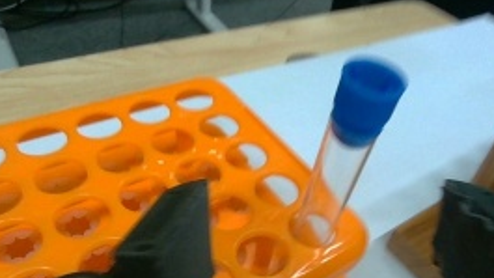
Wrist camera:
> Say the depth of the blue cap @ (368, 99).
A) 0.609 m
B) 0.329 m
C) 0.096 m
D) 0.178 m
C) 0.096 m
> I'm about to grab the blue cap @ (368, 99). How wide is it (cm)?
1.4 cm
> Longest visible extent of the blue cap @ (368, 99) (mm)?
21 mm
